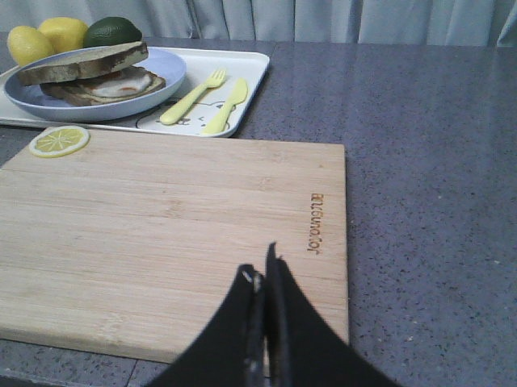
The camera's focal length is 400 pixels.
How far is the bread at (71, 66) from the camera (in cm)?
50.1
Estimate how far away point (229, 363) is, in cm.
6.7
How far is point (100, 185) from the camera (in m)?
0.362
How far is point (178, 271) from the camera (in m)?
0.279
